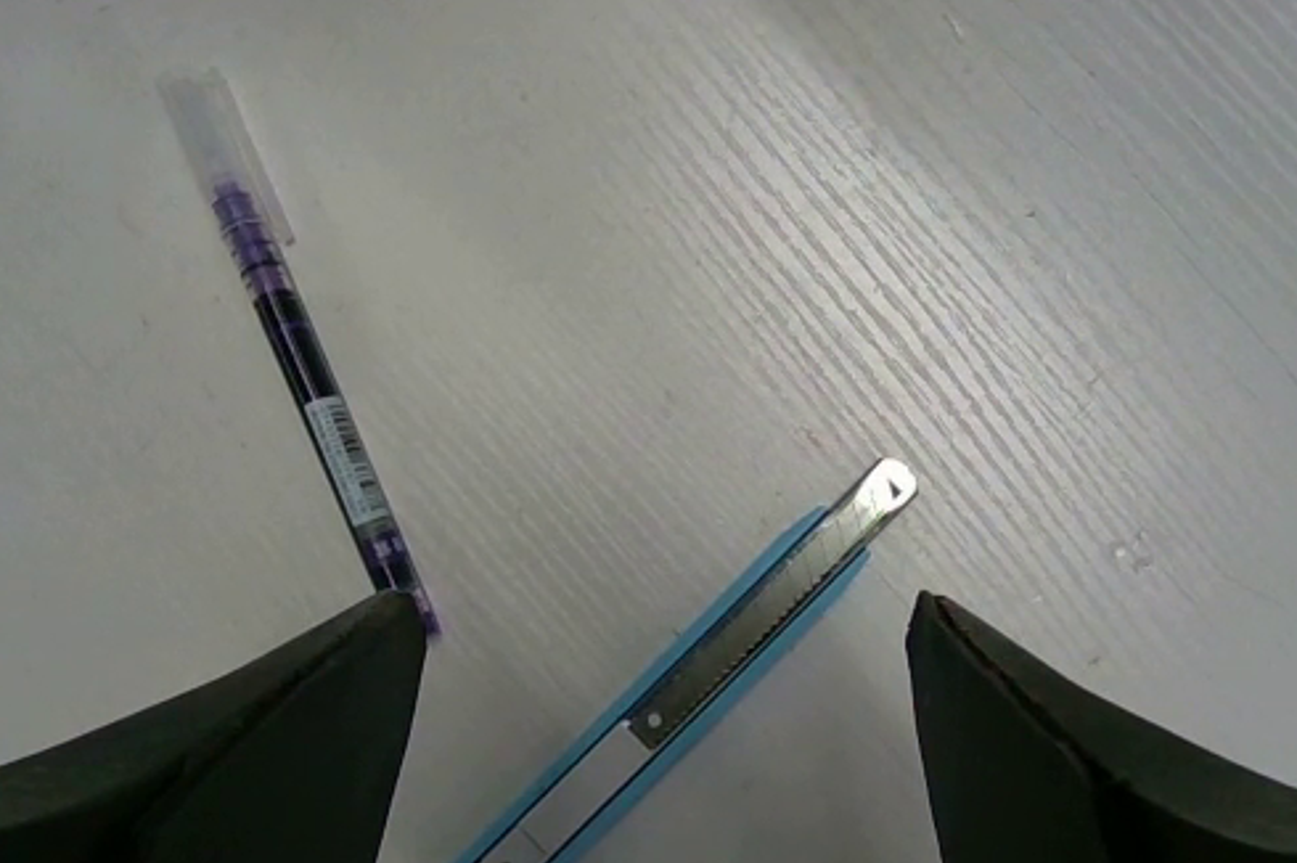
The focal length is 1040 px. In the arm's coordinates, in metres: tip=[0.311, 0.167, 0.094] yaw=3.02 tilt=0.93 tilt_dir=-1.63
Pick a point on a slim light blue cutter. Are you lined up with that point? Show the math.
Slim light blue cutter: at (808, 567)
Going straight down, the gripper lands at: (711, 595)
Offset right in the image ≈ 0.021 m
Offset up in the image ≈ 0.007 m
Image right, in the arm's axes = (cos(yaw), sin(yaw)) = (cos(3.02), sin(3.02)) = (-0.993, 0.121)
Image up, in the arm's axes = (-sin(yaw), cos(yaw)) = (-0.121, -0.993)
Move = offset right × image right + offset up × image up = 0.021 × (-0.993, 0.121) + 0.007 × (-0.121, -0.993) = (-0.022, -0.004) m
New position = tip + move = (0.311, 0.167) + (-0.022, -0.004) = (0.289, 0.163) m
Distance to move = √((-0.022)² + (-0.004)²) = 0.022 m
Lined up (within 0.02 m)? 0.022 ≥ 0.02, so no
